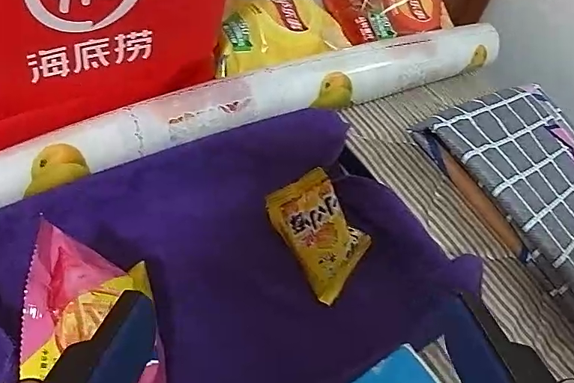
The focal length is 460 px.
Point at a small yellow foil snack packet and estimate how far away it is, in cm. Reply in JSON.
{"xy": [318, 237], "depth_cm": 31.2}
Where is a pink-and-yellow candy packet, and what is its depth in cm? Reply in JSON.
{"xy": [68, 300], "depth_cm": 21.6}
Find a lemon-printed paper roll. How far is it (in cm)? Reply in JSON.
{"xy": [129, 136], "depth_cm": 31.2}
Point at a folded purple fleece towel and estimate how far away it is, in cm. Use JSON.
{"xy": [232, 255], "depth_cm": 32.8}
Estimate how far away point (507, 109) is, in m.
0.488
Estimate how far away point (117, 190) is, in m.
0.314
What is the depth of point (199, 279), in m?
0.310
